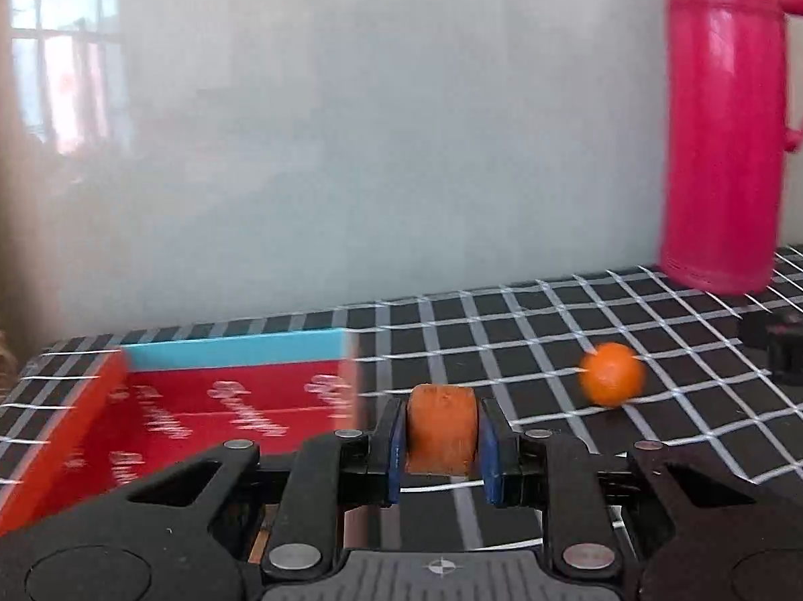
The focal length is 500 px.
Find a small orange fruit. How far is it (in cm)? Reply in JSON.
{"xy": [612, 372], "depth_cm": 30.0}
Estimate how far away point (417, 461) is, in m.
0.133
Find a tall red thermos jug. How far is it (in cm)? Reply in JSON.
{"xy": [731, 136], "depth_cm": 39.8}
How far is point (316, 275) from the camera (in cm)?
51.0
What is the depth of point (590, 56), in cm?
45.9
